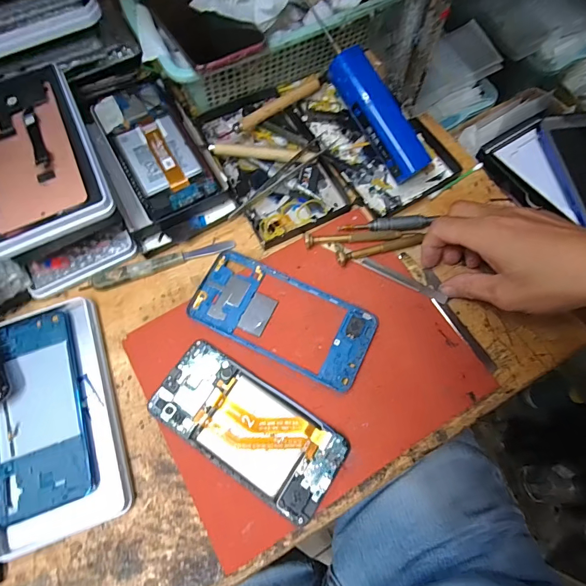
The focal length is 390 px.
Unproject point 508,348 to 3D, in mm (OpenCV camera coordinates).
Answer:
(187, 48, 334)

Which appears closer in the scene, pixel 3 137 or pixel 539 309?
pixel 539 309

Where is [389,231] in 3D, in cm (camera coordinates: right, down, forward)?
(9.1, -5.8, 36.4)

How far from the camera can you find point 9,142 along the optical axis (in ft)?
1.09

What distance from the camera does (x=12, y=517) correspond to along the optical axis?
0.941ft

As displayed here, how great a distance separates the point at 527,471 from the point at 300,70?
33.83 inches

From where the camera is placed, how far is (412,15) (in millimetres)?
336

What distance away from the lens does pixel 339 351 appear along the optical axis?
12.99 inches

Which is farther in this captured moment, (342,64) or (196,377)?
(342,64)

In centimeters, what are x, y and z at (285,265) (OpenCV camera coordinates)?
(-0.7, -2.6, 36.1)

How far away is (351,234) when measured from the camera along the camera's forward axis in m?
0.36

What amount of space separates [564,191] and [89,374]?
48.6 centimetres

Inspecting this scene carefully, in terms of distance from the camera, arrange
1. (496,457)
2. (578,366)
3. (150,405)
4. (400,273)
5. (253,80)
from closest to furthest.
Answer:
(150,405) → (400,273) → (253,80) → (578,366) → (496,457)

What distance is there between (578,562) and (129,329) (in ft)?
2.90

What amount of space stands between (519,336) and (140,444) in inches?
13.08

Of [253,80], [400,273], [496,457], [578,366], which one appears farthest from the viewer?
[496,457]

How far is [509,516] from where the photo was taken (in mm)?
447

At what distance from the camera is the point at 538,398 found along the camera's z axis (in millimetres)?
796

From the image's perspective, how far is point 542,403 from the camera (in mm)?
788

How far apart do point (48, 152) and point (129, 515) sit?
301 mm

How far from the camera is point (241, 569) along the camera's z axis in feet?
0.92

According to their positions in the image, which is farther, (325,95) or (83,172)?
(325,95)

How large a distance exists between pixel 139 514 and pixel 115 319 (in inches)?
6.32
